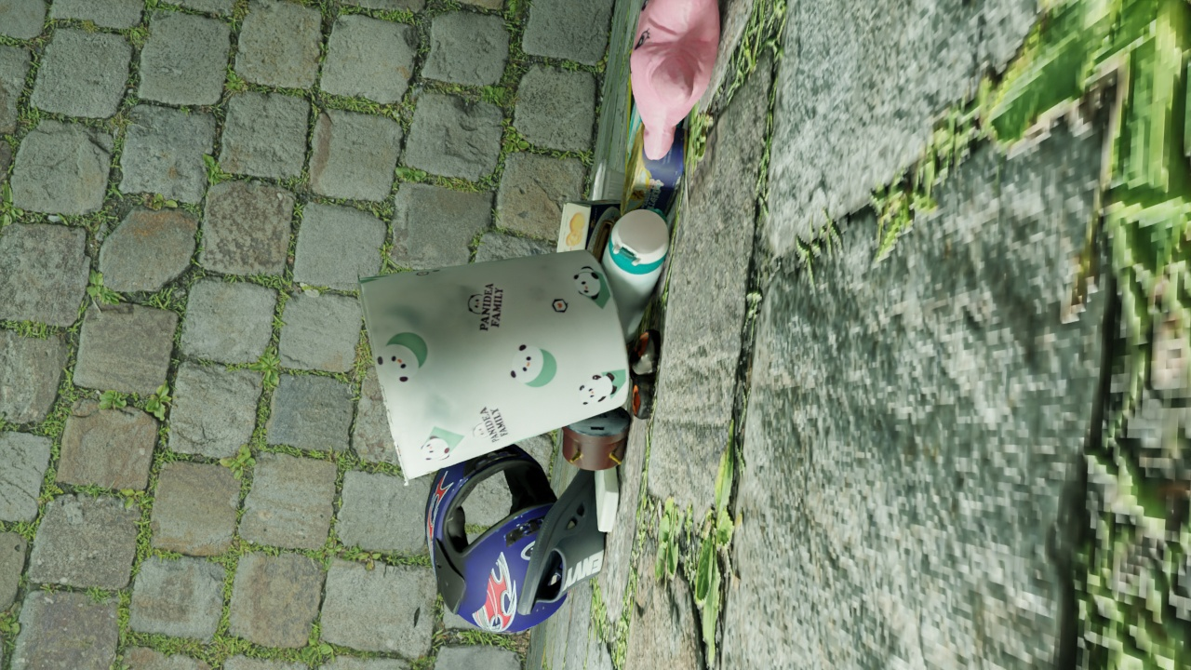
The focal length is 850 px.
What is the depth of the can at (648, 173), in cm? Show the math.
Opposite edges: (677, 126), (663, 215)
Physical span across the line of sight ~ 9.7 cm
Span in the image = sqrt((677 - 663)**2 + (215 - 126)**2) = 90 px
Distance = focal length * physical span / span in the image = 850 * 9.7 / 90 = 91.6 cm
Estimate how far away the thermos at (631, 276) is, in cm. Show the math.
Opposite edges: (664, 219), (625, 339)
Physical span across the line of sight ~ 14.1 cm
Span in the image = sqrt((664 - 625)**2 + (339 - 219)**2) = 126 px
Distance = focal length * physical span / span in the image = 850 * 14.1 / 126 = 95.1 cm
